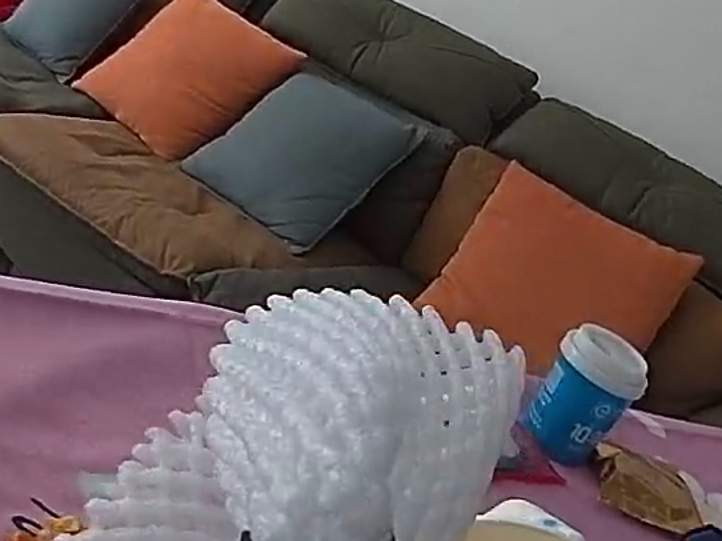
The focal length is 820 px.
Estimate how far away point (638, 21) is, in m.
1.563
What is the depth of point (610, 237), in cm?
133.7
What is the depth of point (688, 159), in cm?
153.6
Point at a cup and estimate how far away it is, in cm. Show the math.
Pixel: (594, 376)
Edge pixels: (551, 369), (615, 422)
Size in the image = √((615 − 551)² + (422 − 369)²) = 83 px
Physical size ≈ 4.9 cm
Distance from the camera = focal length × physical size ÷ size in the image = 820 × 4.9 ÷ 83 = 48.4 cm
